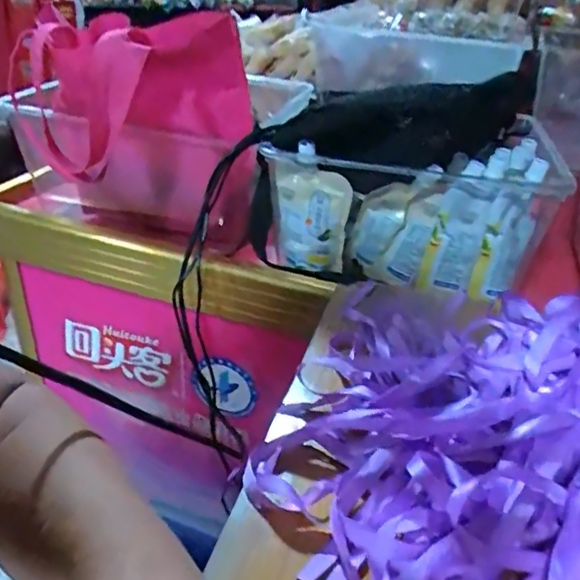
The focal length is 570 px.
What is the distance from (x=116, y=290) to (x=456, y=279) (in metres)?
0.398

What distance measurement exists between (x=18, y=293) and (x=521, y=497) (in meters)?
0.684

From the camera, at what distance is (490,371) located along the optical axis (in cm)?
36.7

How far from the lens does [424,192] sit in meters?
0.556

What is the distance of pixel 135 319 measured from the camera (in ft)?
2.306

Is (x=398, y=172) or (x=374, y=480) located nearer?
(x=374, y=480)

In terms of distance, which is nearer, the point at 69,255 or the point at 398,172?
the point at 398,172

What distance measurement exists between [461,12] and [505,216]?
1.921 feet

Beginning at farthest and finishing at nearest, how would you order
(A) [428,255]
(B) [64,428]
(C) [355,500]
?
(A) [428,255]
(C) [355,500]
(B) [64,428]

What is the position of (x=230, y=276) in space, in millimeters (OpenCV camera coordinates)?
(-63, -15, 604)

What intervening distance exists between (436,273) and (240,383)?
0.900ft

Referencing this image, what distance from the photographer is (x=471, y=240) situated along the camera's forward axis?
0.565 m

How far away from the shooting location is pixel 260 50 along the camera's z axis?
3.012ft

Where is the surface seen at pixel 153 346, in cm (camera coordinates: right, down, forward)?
(-17.4, 7.2, 72.0)

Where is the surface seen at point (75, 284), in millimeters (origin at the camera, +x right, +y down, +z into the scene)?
(-272, -7, 717)

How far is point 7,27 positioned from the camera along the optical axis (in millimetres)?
2099

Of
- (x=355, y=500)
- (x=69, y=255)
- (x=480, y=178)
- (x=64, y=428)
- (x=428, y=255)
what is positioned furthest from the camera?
(x=69, y=255)

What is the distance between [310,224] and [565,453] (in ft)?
1.113

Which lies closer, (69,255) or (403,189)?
(403,189)

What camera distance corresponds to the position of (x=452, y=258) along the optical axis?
0.580 meters

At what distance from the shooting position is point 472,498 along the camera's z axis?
289mm

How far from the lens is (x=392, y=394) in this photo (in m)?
0.369

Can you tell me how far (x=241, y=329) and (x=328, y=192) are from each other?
0.185 meters
